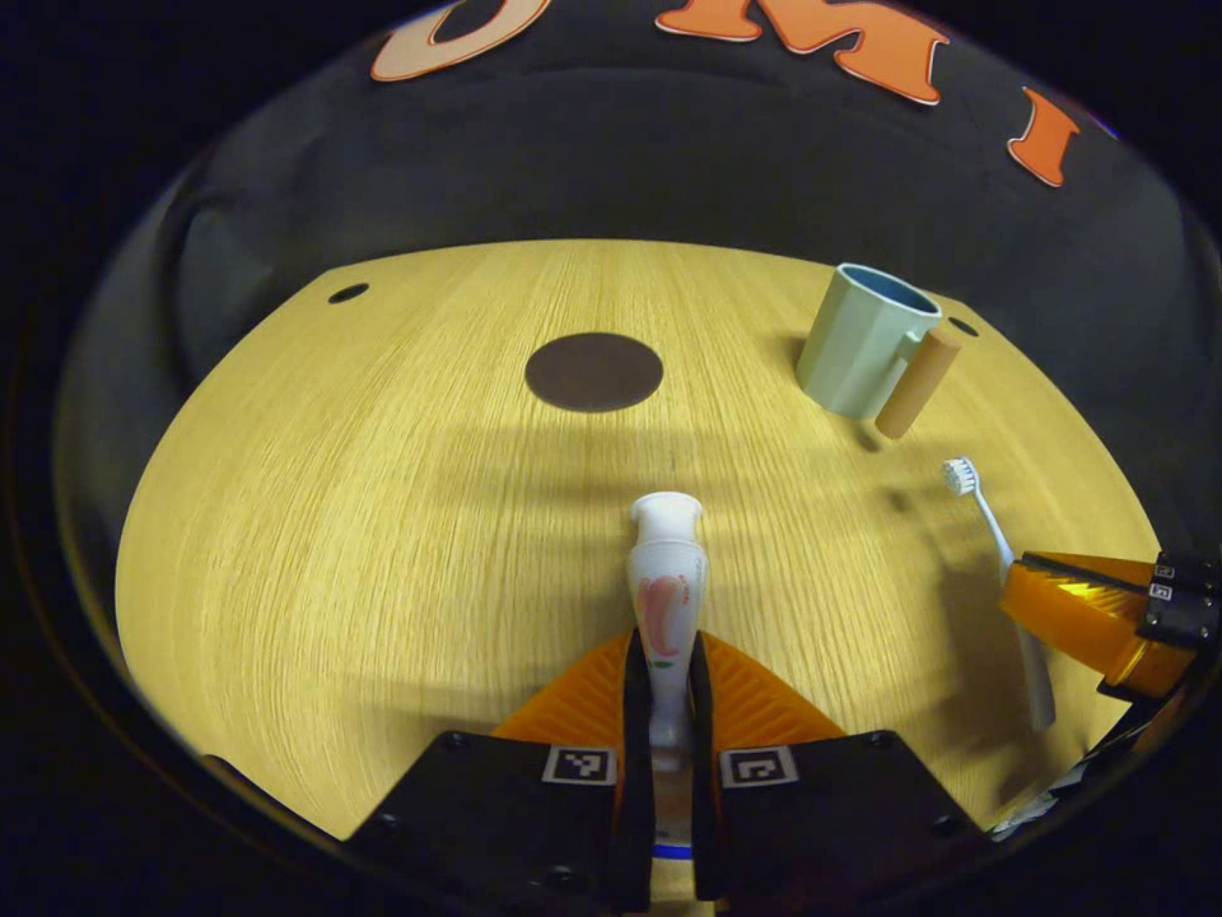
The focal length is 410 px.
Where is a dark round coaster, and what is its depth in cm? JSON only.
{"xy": [593, 371], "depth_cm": 27.3}
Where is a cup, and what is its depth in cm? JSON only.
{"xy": [861, 339], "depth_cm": 21.7}
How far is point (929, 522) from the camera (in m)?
0.21
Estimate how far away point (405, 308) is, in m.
0.33
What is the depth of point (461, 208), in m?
0.40
